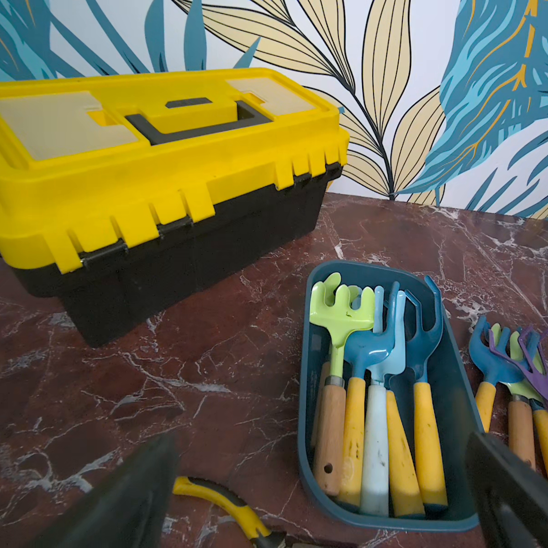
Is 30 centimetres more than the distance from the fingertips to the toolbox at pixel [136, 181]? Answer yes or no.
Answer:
Yes.
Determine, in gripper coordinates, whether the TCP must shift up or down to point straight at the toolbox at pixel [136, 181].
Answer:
up
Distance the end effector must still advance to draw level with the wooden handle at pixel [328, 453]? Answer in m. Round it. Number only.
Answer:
0.10
